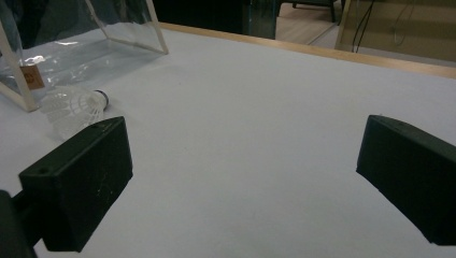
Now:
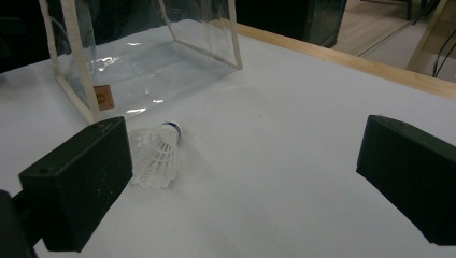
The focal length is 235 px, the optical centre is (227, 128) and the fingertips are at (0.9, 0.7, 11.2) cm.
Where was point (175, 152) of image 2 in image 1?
[104, 113]
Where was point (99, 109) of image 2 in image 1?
[29, 89]
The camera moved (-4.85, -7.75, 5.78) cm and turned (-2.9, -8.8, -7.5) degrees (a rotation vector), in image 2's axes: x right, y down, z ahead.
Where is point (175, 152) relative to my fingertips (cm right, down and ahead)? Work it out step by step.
Match in image 1: (104, 113)
Lens distortion: small
With the camera's turn undone = (104, 113) rotated by (2.9, 8.8, 7.5) degrees = (150, 90)
Parallax in y = 90 - 152 = -62 px
Pixels from centre = 90 - 128 = -38 px
Depth = (focal length × move down - pixels from centre × move ahead) / parallax = (235 × (-7.75) - (-38) × 5.78) / (-62) = (-1821.25 - (-219.64)) / (-62) = -1601.61 / (-62) = 25.8 cm
Right of the camera = (x - centre x) × depth / focal length = (175 - 227) × 25.8 / 235 = -5.7 cm
Down from the camera = (y - centre y) × depth / focal length = (152 - 128) × 25.8 / 235 = 2.6 cm
From the fingertips = (right, down, depth) - fingertips = (-5.7, 2.6, 25.8) - (0.9, 0.7, 11.2) = (-6.6, 1.9, 14.6) cm
Between the fingers? no
